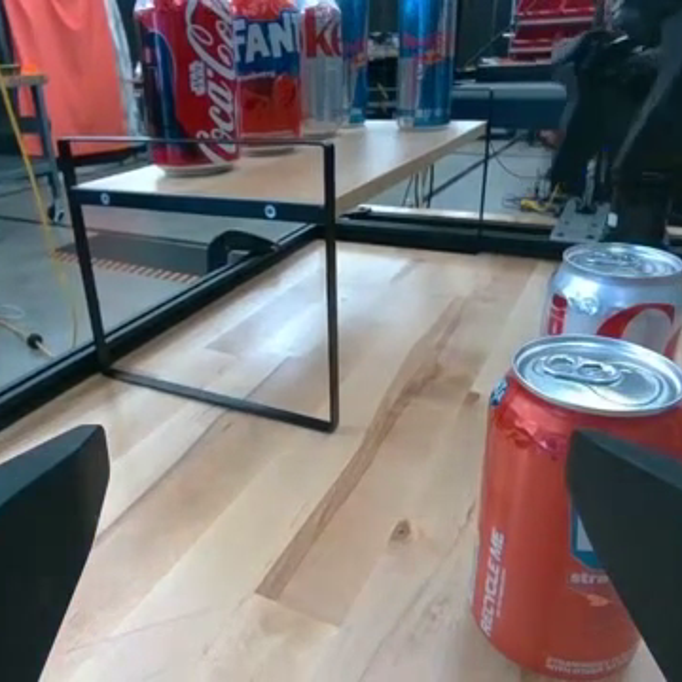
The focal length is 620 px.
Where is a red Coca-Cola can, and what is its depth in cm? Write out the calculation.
Pixel: (188, 48)
Edge pixels: (145, 89), (235, 82)
Size in the image = √((235 - 145)² + (89 - 82)²) = 90 px
Physical size ≈ 6.1 cm
Depth = focal length · physical size / size in the image = 620 · 6.1 / 90 = 42.0 cm
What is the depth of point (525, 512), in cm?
20.6
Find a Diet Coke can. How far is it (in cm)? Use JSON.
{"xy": [616, 290], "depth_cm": 28.6}
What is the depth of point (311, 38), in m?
0.532
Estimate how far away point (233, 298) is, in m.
0.624
